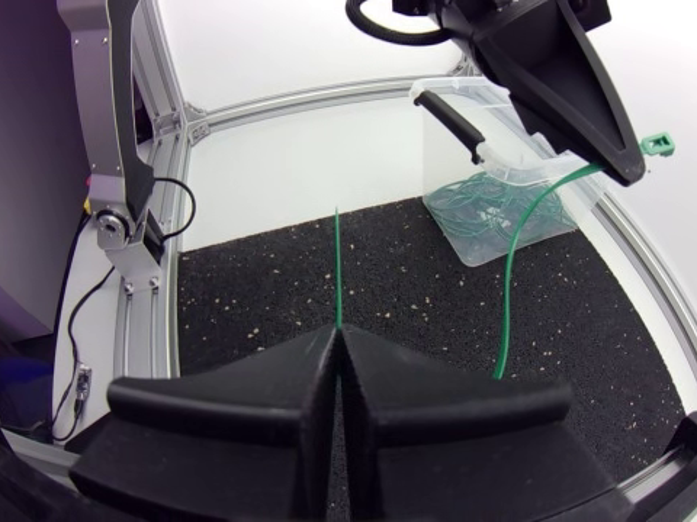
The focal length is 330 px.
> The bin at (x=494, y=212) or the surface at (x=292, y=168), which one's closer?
the bin at (x=494, y=212)
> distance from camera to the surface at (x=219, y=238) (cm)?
I'd say 44.1 cm.
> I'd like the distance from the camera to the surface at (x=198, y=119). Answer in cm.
Depth: 60.5 cm.
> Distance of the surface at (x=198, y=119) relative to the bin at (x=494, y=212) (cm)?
Around 60.5 cm, point to point.
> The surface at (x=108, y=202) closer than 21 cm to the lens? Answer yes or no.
no
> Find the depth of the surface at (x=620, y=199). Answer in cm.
Maybe 43.7 cm.
